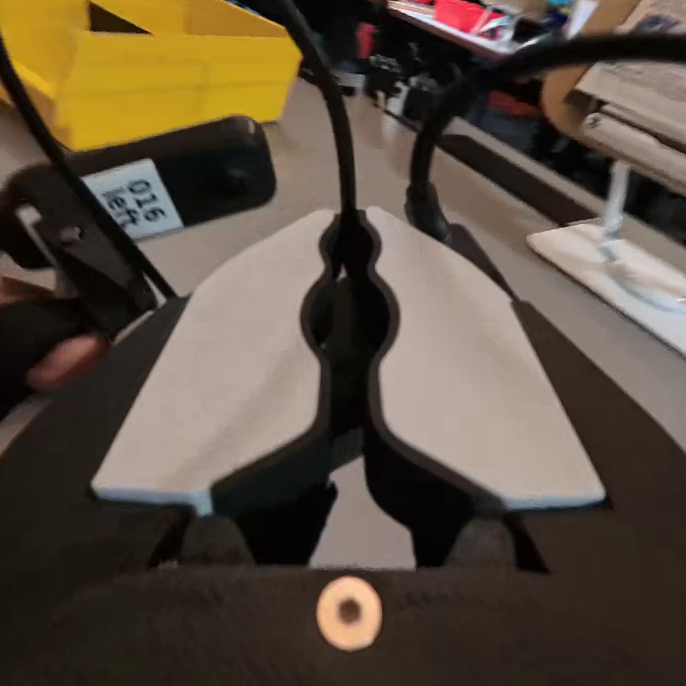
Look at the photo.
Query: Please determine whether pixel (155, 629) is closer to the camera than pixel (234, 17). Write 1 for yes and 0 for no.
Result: 1
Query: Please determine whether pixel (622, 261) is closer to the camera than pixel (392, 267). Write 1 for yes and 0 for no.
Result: 0
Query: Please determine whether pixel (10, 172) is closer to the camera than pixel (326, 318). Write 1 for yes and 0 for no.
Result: 0
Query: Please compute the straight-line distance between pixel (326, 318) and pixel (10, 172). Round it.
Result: Best guess: 39 cm.
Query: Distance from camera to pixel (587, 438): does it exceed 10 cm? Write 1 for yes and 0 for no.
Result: 0
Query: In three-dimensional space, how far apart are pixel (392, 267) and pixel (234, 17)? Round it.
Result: Around 63 cm.
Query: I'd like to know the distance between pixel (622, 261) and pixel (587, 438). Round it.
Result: ~55 cm
